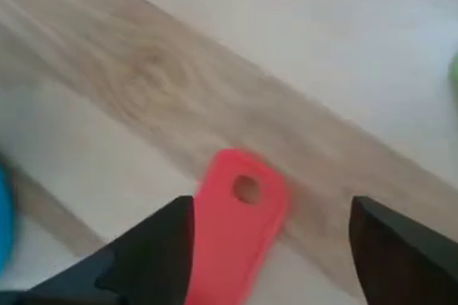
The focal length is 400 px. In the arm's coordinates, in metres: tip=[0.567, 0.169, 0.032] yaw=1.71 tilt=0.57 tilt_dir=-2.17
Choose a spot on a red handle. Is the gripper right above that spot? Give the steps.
Red handle: at (235, 224)
Going straight down, the gripper lands at: (303, 203)
Gap right in the image ~ -0.023 m
Gap up in the image ~ -0.008 m
Image right, in the arm's axes = (cos(yaw), sin(yaw)) = (cos(1.71), sin(1.71)) = (-0.139, 0.990)
Image up, in the arm's axes = (-sin(yaw), cos(yaw)) = (-0.990, -0.139)
Move = gap right * image right + gap up * image up = -0.023 * (-0.139, 0.990) + (-0.008) * (-0.990, -0.139) = (0.011, -0.022) m
New position = tip + move = (0.567, 0.169) + (0.011, -0.022) = (0.578, 0.147) m
Distance to move = sqrt(0.011**2 + (-0.022)**2) = 0.025 m
Lined up (within 0.02 m)? 0.025 >= 0.02, so no
